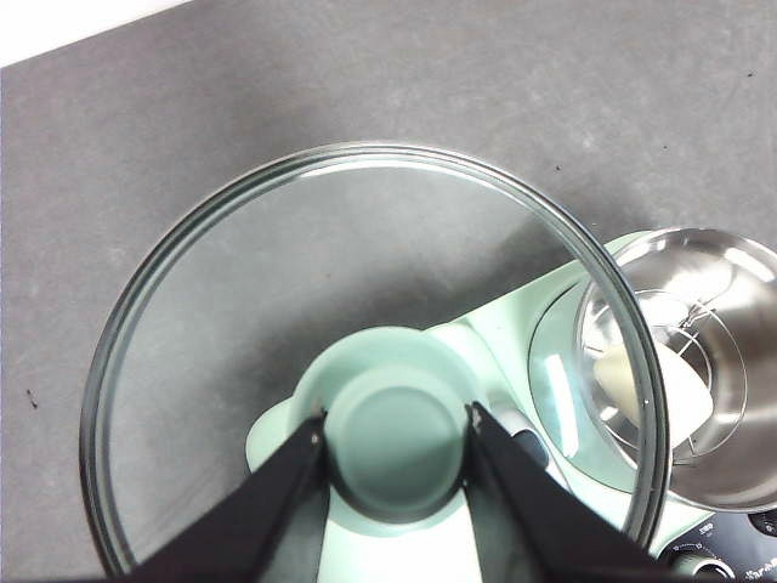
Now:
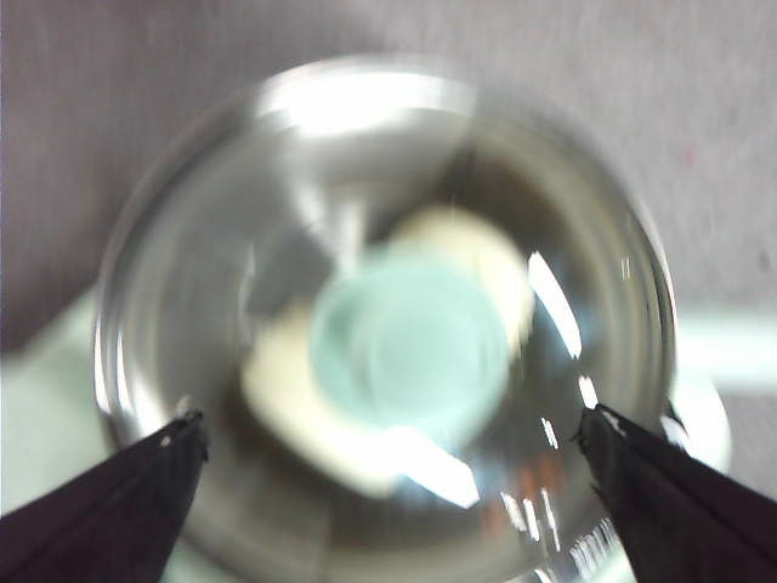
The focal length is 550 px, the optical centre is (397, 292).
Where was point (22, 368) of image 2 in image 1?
[465, 326]
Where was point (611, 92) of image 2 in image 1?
out of view
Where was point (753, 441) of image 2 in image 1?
out of view
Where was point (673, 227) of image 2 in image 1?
out of view
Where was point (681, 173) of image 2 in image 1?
out of view
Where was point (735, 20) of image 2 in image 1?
out of view
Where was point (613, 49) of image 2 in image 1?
out of view
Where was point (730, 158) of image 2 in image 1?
out of view
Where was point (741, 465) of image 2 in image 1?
out of view
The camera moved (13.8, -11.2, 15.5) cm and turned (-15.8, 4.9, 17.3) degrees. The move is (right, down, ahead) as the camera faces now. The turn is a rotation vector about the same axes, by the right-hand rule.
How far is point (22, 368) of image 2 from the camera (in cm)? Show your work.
Same point in image 1: (465, 326)
Lens distortion: small
Without the rotation = (465, 326) rotated by (15.8, -4.9, -17.3) degrees = (403, 160)
Shift in x = 403 - 22 = 381 px
Pixels from centre = 403 - 397 = 6 px
Depth = (focal length * move right - pixels from centre * move ahead) / shift = (550 * 13.8 - 6 * 15.5) / 381 = (7590 - 93) / 381 = 7497 / 381 = 19.7 cm
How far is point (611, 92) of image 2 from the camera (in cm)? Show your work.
Same point in image 1: out of view, so can't triangulate
Estimated depth ~ 31.4 cm
